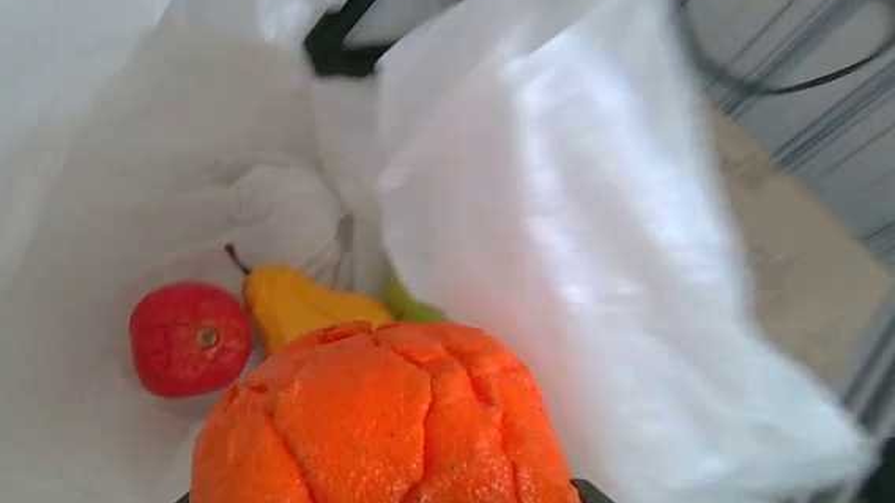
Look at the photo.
Input: If the yellow pear were slid sideways to the farther side edge of the photo, which edge would it reach, right or left?
A. left
B. right
Output: B
Input: The yellow pear should sit in the middle of the final image. Adding canvas is not allowed, only trimming: which side, right or left?
A. left
B. right
Output: B
